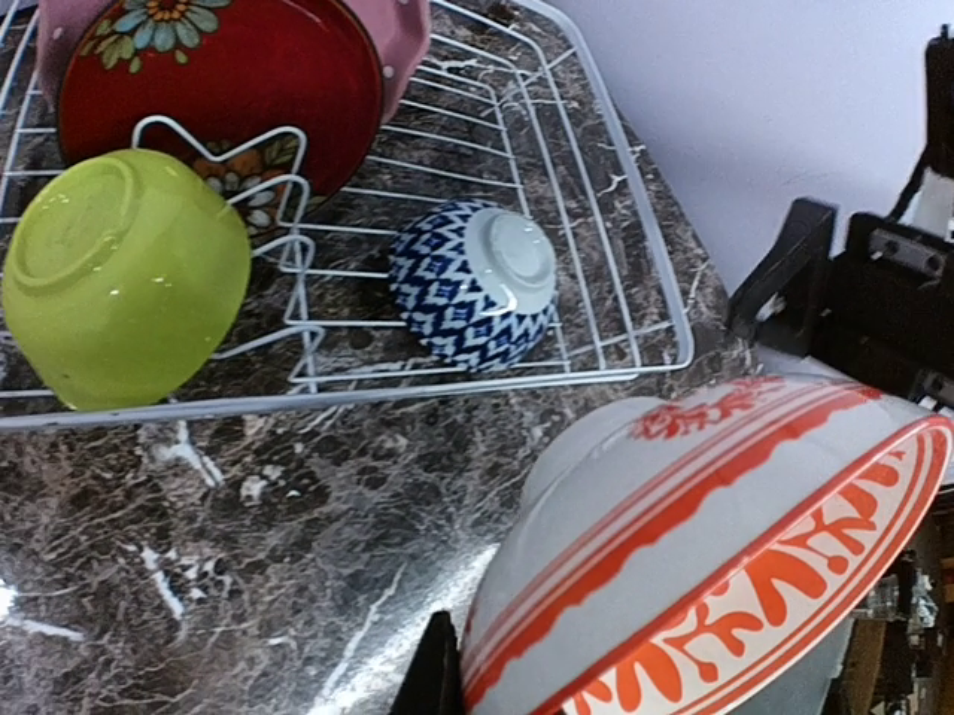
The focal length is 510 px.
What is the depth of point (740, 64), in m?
0.527
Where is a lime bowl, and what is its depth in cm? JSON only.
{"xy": [127, 268], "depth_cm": 13.8}
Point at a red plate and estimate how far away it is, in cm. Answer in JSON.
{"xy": [236, 70], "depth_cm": 18.5}
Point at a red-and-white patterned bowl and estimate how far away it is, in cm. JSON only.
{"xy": [710, 532], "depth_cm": 4.9}
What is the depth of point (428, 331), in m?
0.294
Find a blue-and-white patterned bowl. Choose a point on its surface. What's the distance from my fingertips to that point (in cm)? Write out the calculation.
Where the fingertips would meet: pixel (476, 630), depth ≈ 9.2 cm
Blue-and-white patterned bowl: pixel (471, 264), depth ≈ 27.8 cm
Ahead = object depth - fingertip depth = 27.8 - 9.2 = 18.6 cm
Right of the fingertips ≈ 0.2 cm
Down from the fingertips ≈ -10.6 cm
Straight-line distance = sqrt(ahead^2 + right^2 + down^2) = sqrt(18.6^2 + 0.2^2 + (-10.6)^2) = 21.4 cm
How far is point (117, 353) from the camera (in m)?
0.143
